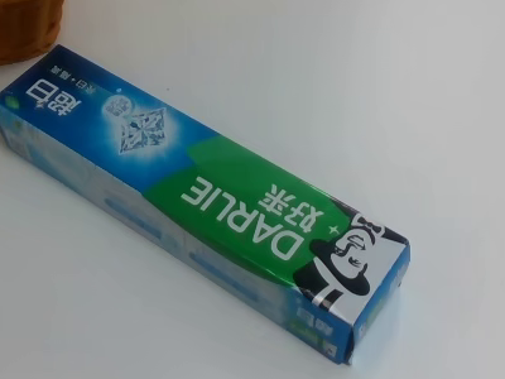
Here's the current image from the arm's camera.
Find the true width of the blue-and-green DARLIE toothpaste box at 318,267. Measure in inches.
The real-world width of the blue-and-green DARLIE toothpaste box at 318,267 is close to 3 in.
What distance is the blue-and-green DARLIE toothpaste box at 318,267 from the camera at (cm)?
From the viewpoint of this photo, the blue-and-green DARLIE toothpaste box at 318,267 is 36 cm away.
